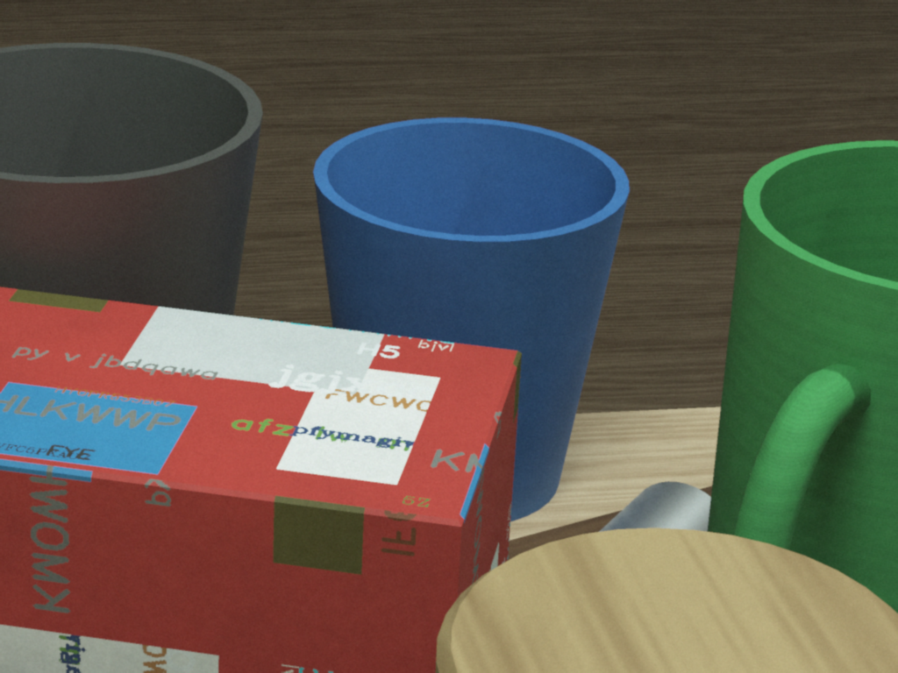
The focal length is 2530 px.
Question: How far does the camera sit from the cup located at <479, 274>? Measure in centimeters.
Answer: 54.0

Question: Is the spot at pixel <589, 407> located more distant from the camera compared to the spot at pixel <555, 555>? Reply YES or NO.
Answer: YES

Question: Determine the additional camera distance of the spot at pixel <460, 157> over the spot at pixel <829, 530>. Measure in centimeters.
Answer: 13.7

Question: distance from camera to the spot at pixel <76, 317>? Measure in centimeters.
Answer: 48.6

